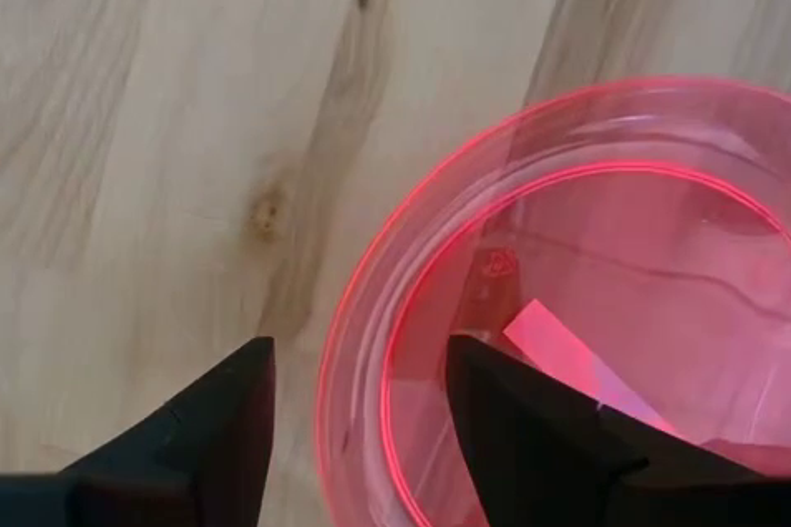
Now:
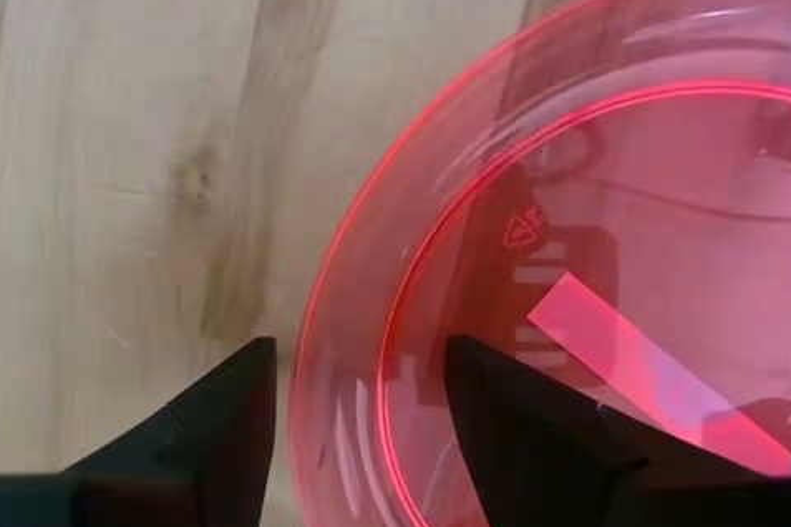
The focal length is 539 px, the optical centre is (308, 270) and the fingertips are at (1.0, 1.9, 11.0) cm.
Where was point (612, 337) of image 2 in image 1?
[572, 355]
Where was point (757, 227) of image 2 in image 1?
[687, 278]
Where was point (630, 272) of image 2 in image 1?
[583, 306]
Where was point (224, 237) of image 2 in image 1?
[284, 259]
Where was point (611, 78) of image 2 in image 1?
[587, 151]
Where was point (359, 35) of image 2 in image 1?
[400, 112]
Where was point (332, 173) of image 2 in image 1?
[370, 216]
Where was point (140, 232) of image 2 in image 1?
[216, 250]
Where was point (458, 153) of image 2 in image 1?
[471, 191]
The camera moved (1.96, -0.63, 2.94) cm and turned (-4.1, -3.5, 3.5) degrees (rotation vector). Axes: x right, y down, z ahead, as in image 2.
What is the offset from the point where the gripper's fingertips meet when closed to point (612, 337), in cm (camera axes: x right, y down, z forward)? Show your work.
Same point in image 1: (572, 355)
Lens distortion: small
Corrected for the turn = (572, 355) rotated by (4.1, 3.5, -3.5) degrees = (616, 300)
Shift in y = 300 - 337 = -37 px
Pixels from centre = 300 - 270 = 30 px
Depth = (focal length * move down - pixels from centre * move ahead) / shift = (539 * (-0.63) - 30 * 2.94) / (-37) = (-339.57 - 88.2) / (-37) = -427.77 / (-37) = 11.6 cm
Right of the camera = (x - centre x) * depth / focal length = (612 - 308) * 11.6 / 539 = 6.5 cm
Down from the camera = (y - centre y) * depth / focal length = (337 - 270) * 11.6 / 539 = 1.4 cm
Offset = (right, down, depth) - fingertips = (6.5, 1.4, 11.6) - (1.0, 1.9, 11.0) = (5.5, -0.5, 0.6) cm
Between the fingers? no
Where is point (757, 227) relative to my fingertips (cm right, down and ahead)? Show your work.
Same point in image 1: (687, 278)
Lens distortion: small, but the parallax is too slight for a reliable depth
Depth ≈ 11.4 cm
Right of the camera = (x - centre x) * depth / focal length = (757 - 308) * 11.4 / 539 = 9.5 cm
Down from the camera = (y - centre y) * depth / focal length = (227 - 270) * 11.4 / 539 = -0.9 cm
Offset = (right, down, depth) - fingertips = (9.5, -0.9, 11.4) - (1.0, 1.9, 11.0) = (8.5, -2.8, 0.4) cm
Between the fingers? no
